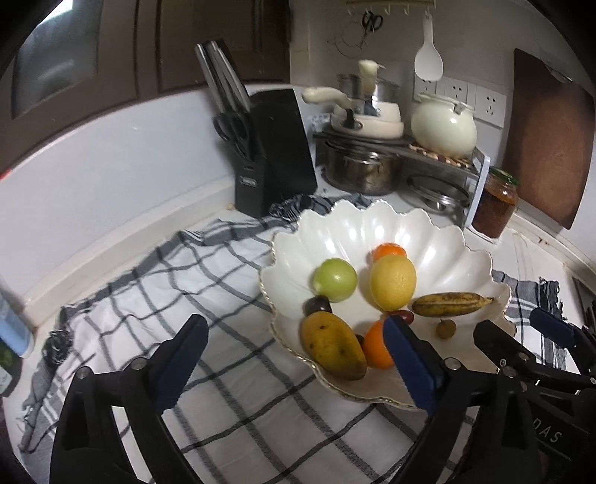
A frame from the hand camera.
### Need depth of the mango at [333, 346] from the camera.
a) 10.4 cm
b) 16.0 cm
b

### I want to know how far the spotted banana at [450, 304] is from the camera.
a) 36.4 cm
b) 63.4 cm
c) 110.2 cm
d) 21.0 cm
d

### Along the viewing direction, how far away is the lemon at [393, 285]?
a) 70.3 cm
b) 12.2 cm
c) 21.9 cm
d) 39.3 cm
c

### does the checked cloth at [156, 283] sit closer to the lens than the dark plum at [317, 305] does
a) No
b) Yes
a

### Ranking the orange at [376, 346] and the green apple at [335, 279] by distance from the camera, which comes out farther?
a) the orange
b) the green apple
b

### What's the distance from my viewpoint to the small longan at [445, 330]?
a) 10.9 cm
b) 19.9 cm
b

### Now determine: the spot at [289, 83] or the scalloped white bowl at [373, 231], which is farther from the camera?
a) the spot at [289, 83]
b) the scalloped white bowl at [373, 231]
a

